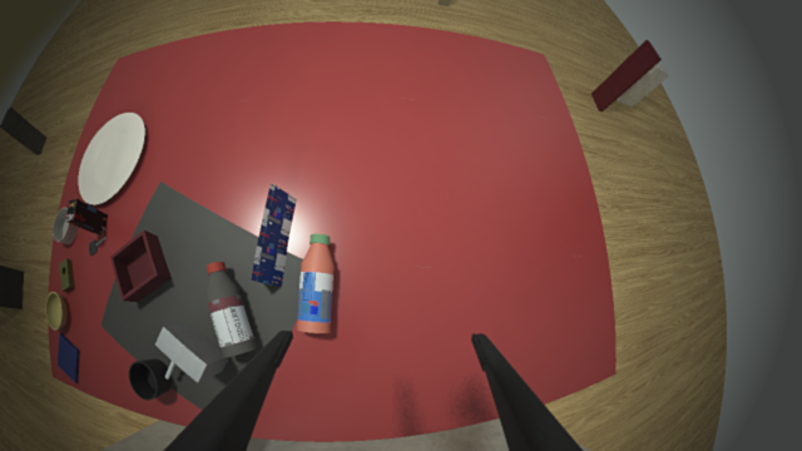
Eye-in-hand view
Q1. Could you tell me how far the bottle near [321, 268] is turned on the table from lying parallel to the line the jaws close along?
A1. 88 deg.

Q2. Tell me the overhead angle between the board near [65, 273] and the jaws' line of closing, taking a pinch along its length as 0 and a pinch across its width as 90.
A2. 64 deg.

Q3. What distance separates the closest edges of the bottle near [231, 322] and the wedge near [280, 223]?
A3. 1.4 inches.

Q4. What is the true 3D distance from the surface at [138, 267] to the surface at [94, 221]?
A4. 5.7 inches.

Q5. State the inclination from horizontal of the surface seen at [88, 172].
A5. 15 deg.

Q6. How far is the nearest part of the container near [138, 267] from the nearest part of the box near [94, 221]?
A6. 3.5 inches.

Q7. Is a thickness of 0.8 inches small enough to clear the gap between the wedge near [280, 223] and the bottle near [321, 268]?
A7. Yes.

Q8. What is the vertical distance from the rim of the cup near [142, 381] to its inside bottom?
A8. 1.8 inches.

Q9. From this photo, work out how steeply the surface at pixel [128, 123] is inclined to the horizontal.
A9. 15 deg.

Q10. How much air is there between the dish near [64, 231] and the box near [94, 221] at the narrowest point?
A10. 3.3 inches.

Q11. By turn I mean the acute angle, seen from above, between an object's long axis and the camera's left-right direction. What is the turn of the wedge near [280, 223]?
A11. 85 deg.

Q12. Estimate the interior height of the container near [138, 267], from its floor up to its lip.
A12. 1.5 inches.

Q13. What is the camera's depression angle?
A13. 72 deg.

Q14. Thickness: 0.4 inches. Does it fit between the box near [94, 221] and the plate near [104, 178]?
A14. Yes.

